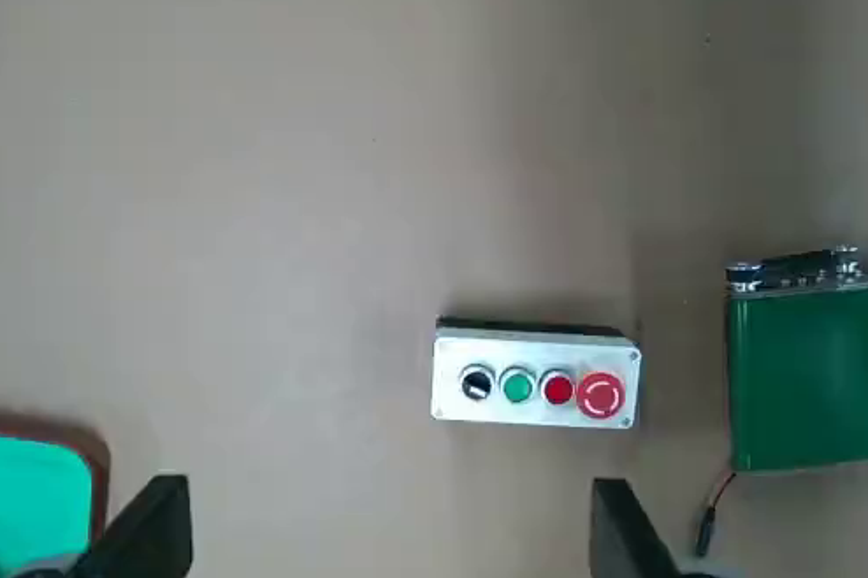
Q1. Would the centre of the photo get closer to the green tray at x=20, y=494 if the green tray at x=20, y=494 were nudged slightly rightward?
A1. yes

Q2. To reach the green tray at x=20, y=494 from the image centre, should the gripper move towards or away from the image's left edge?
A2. towards

